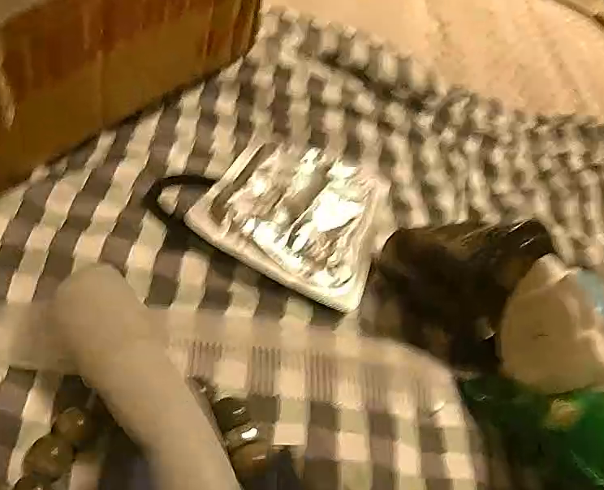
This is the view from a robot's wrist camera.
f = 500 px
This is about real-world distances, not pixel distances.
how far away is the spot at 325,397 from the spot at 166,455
Approximately 5.8 centimetres.
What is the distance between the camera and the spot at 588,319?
Approximately 14.9 centimetres.
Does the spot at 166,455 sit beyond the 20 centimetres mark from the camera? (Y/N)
N.
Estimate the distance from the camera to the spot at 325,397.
Approximately 14.5 centimetres.
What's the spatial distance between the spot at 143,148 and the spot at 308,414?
Approximately 13.1 centimetres.
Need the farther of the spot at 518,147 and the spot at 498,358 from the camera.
The spot at 518,147.
